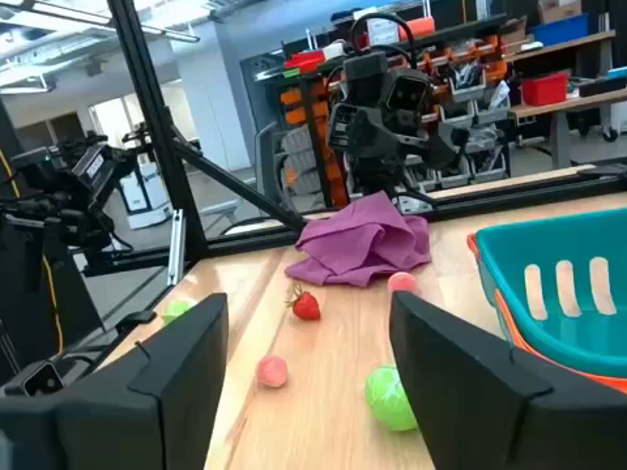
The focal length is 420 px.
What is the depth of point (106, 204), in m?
0.92
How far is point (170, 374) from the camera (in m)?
0.06
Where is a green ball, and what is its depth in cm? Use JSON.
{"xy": [389, 394], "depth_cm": 30.3}
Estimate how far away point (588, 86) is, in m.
1.99
